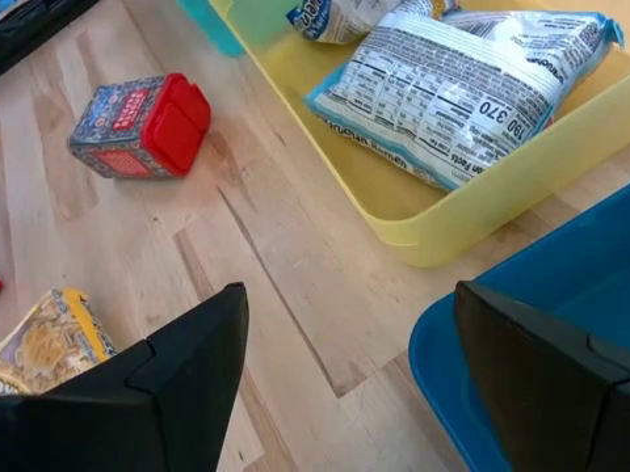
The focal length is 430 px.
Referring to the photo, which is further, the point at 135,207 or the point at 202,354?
the point at 135,207

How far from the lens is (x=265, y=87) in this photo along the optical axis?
0.33 m

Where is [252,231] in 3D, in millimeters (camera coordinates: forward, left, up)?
(270, 39, 3)

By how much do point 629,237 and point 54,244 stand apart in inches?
14.62

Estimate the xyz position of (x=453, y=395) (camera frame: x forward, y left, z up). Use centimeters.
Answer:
(17.7, -5.8, -6.6)

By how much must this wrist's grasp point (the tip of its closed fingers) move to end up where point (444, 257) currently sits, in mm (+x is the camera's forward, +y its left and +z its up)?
(94, -50, 7)

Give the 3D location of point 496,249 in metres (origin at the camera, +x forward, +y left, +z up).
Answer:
(0.208, -0.089, -0.007)

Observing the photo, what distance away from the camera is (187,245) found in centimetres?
28.4

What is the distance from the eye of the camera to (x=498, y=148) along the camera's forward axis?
0.19 metres

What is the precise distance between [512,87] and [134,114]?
241 mm

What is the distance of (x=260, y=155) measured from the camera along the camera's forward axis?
0.30 metres

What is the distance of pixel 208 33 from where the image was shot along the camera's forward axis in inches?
13.43

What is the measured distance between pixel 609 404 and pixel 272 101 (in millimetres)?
296

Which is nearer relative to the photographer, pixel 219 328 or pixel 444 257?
pixel 219 328

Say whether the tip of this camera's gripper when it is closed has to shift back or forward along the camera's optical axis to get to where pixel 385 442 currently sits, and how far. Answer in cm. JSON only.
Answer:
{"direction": "forward", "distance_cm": 7.8}

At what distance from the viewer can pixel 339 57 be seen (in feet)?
1.03

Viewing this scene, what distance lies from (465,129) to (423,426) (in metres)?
0.13

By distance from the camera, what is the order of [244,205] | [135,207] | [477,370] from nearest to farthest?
[477,370]
[244,205]
[135,207]

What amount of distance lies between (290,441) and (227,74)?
286 mm

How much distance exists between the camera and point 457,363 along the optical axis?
179mm

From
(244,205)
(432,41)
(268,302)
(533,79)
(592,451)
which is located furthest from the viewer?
(244,205)

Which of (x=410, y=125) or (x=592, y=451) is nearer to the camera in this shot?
(x=592, y=451)

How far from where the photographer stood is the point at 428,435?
0.18m

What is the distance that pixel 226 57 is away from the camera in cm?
36.8

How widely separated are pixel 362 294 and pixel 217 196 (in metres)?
0.13

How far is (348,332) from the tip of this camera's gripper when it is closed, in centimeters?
11.2

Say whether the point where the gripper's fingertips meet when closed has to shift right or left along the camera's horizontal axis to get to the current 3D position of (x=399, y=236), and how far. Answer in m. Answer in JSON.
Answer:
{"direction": "right", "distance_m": 0.022}
